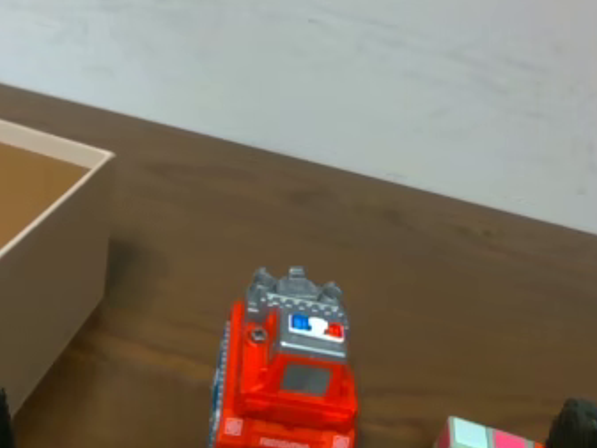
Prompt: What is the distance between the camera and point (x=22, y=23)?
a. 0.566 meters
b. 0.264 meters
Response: a

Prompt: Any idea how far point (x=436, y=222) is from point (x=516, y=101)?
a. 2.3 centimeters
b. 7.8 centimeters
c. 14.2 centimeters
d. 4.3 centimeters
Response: c

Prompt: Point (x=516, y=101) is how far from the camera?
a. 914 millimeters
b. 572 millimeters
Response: b

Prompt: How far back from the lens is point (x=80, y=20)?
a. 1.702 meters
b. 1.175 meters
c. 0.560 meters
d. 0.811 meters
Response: c

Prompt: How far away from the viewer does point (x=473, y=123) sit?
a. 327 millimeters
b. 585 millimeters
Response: b

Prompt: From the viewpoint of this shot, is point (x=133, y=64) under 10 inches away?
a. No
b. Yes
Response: a

